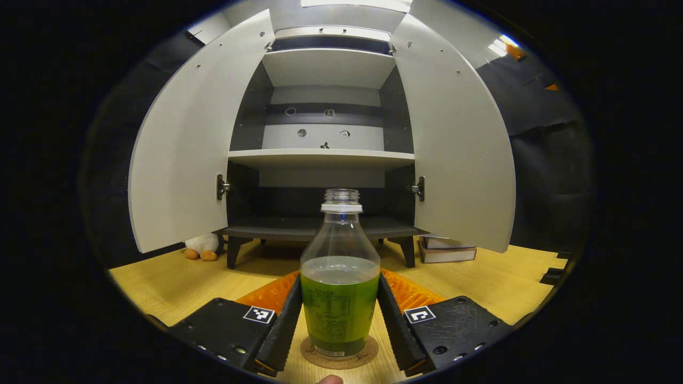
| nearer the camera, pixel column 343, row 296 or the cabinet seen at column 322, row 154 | Pixel column 343, row 296 |
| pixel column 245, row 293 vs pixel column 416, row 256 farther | Pixel column 416, row 256 |
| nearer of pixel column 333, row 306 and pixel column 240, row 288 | Pixel column 333, row 306 |
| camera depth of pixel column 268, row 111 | 56.2 centimeters |
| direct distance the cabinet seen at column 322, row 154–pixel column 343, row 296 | 32.3 centimeters |
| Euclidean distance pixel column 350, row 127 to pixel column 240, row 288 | 67.3 centimeters |
